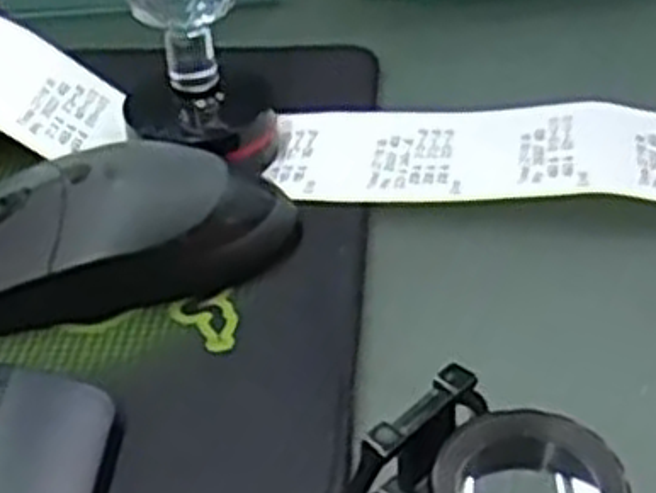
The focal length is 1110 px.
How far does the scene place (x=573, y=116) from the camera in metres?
0.390

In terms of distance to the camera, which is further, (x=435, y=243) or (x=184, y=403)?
(x=435, y=243)

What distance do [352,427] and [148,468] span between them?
0.177 ft

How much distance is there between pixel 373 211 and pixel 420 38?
145 millimetres

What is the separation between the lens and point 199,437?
0.295 meters

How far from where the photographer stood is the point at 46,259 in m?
0.321

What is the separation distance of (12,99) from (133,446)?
15.5 centimetres

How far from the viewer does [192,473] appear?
0.936 feet

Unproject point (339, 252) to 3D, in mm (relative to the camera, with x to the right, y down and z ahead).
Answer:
(4, 2, 357)

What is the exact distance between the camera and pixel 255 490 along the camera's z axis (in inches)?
11.01

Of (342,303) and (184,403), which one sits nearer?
(184,403)

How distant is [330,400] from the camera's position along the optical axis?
0.992ft

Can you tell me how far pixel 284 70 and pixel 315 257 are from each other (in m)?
0.125

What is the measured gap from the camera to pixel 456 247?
0.355m

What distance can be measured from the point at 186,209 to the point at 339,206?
6.3cm

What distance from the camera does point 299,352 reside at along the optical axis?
0.322 metres

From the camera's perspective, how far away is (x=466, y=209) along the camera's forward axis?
1.203ft

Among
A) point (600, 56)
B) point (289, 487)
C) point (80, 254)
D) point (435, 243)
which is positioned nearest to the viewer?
point (289, 487)

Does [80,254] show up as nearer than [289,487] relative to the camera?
No

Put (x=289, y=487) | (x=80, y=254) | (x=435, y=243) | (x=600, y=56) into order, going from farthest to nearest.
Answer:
(x=600, y=56), (x=435, y=243), (x=80, y=254), (x=289, y=487)

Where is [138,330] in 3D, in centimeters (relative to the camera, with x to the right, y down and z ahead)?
(-5.6, 2.5, 33.3)

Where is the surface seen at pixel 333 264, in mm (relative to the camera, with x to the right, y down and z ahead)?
(2, 6, 353)

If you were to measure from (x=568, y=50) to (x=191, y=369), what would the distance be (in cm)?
25.4
